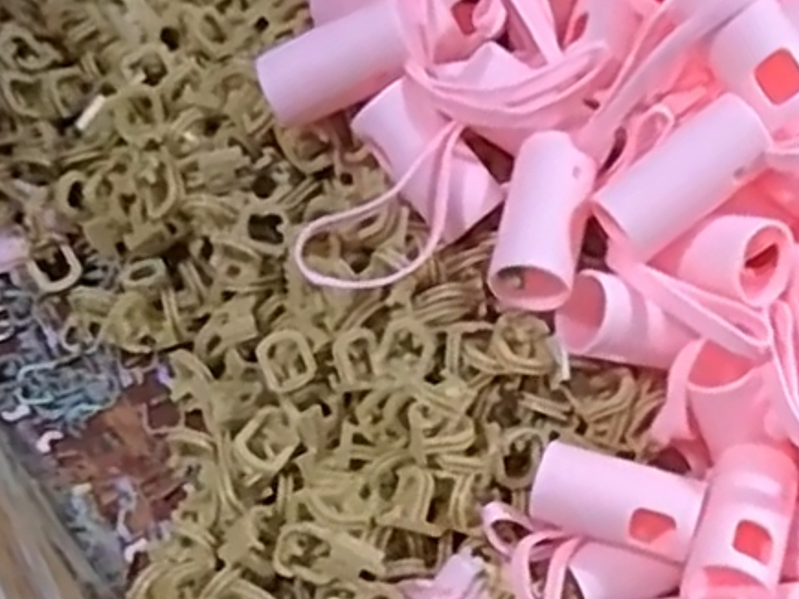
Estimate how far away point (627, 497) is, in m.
0.386
